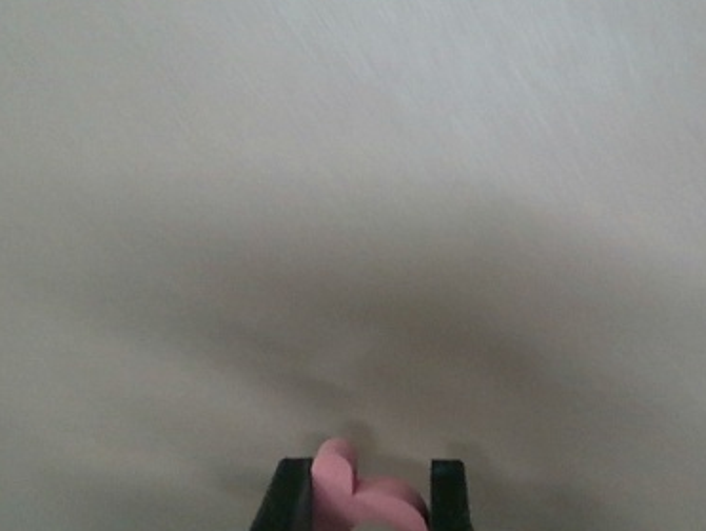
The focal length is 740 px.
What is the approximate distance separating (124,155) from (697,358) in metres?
0.148

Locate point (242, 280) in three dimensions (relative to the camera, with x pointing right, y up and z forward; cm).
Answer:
(-2.7, -0.4, 18.4)

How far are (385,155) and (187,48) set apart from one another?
0.053 meters

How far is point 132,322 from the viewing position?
0.189m

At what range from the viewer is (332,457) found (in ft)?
0.516

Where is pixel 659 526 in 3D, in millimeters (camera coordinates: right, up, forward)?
(77, -65, 182)

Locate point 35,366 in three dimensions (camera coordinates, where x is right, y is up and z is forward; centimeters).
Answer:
(-8.0, -2.5, 19.5)

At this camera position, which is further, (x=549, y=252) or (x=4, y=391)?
(x=4, y=391)

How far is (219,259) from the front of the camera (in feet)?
0.604

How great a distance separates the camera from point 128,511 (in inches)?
7.80

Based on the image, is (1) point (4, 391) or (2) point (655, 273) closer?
(2) point (655, 273)

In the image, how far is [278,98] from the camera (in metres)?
0.176

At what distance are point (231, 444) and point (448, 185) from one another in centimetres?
8.5

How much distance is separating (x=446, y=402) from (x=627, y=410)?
4.4cm

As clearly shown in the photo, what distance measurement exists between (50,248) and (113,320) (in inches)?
0.93

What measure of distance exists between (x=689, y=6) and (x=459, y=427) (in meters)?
0.114

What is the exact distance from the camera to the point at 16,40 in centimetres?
18.1

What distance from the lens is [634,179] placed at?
16.9 centimetres

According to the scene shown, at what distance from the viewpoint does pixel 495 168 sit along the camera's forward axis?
0.565 ft

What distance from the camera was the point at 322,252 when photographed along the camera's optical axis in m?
0.181
